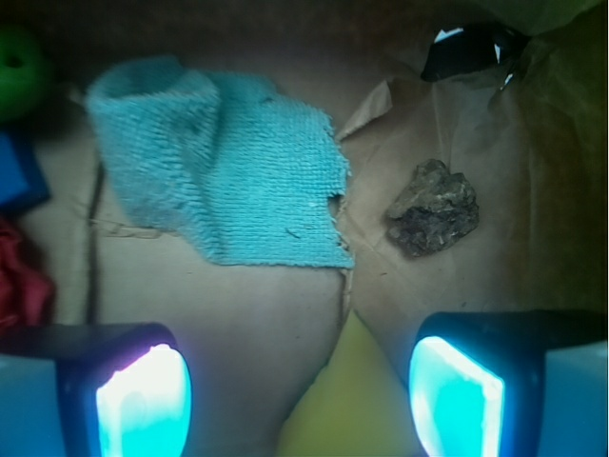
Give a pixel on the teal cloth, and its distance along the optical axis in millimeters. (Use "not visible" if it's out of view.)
x=219, y=162, 131 mm

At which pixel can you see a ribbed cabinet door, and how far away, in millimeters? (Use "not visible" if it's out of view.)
not visible

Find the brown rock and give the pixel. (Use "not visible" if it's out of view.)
x=433, y=208

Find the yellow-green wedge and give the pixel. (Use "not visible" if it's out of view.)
x=346, y=405

